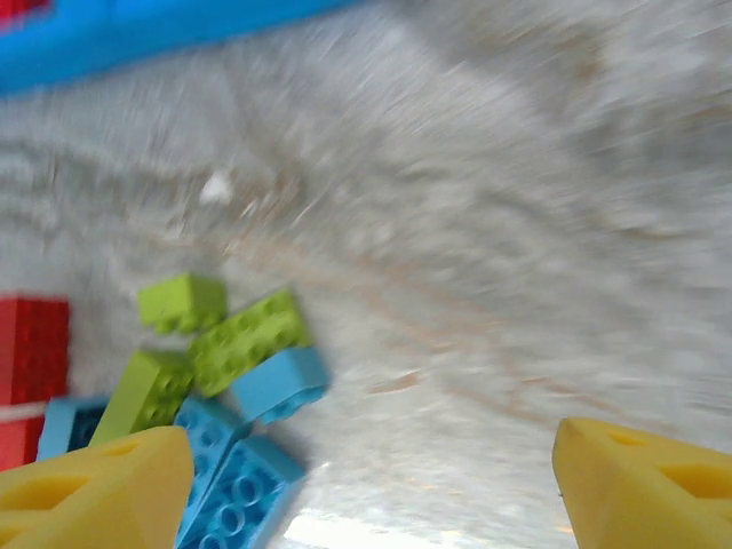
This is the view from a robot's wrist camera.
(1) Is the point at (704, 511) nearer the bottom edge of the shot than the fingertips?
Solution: Yes
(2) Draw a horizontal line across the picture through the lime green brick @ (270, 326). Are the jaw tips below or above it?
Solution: Below
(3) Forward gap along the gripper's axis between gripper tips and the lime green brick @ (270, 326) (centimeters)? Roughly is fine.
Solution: 12 centimeters
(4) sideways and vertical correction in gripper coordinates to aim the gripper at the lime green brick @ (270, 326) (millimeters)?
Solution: Left: 49 millimeters / down: 45 millimeters
